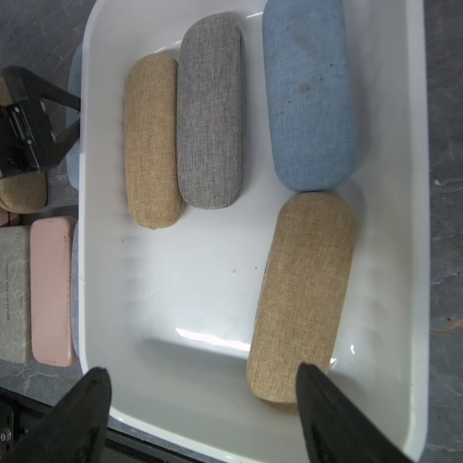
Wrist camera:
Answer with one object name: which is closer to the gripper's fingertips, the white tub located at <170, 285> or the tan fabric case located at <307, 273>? The tan fabric case.
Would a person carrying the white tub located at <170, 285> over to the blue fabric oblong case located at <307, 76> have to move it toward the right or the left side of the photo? Right.
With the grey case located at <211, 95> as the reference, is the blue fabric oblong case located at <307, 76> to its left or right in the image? Right.
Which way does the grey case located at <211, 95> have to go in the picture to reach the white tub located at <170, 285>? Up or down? Down.
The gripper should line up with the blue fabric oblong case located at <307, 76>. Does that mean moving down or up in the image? Up.
